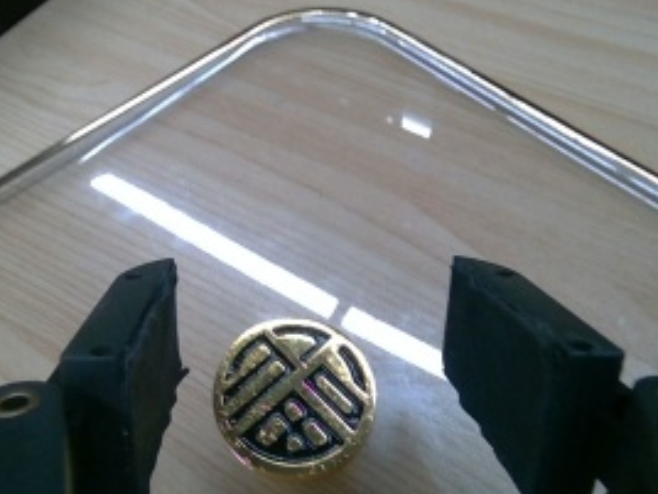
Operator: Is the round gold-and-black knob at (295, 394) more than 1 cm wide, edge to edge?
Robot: yes
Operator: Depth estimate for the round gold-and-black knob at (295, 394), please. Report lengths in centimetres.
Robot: 10.9
